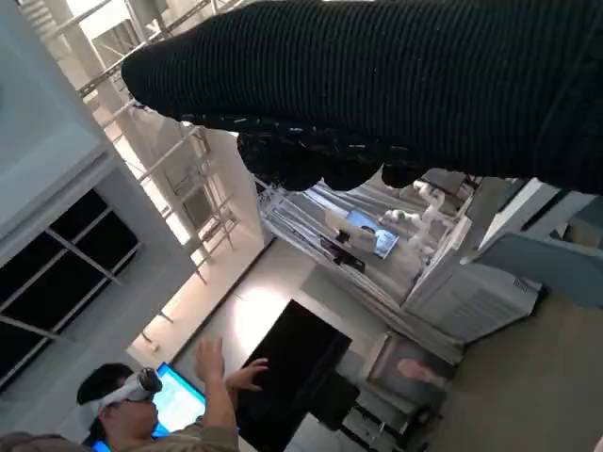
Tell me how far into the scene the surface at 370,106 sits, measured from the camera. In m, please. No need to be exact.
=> 0.07
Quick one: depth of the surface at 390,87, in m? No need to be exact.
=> 0.06
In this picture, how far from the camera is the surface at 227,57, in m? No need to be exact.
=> 0.07
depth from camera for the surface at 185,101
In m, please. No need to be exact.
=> 0.08
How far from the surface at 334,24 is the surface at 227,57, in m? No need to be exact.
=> 0.02
